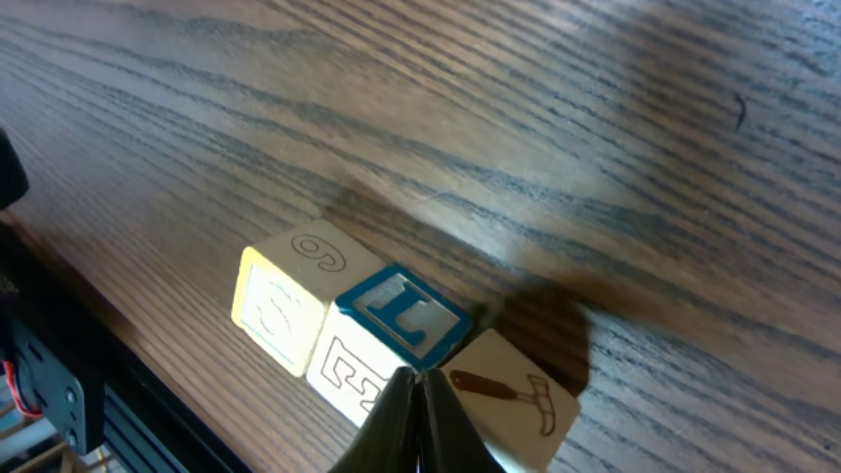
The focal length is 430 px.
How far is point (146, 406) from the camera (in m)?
0.221
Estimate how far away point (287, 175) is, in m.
0.141
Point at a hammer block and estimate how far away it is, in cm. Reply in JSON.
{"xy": [521, 409], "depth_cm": 9.8}
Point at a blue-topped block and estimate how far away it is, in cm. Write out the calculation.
Location: (392, 304)
Edges: (363, 281), (451, 349)
Size in pixels = √((451 − 363)² + (349 − 281)²) = 111 px
True size ≈ 3.0 cm
Depth = focal length × true size ÷ size in pixels = 430 × 3.0 ÷ 111 = 11.6 cm
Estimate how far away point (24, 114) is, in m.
0.222
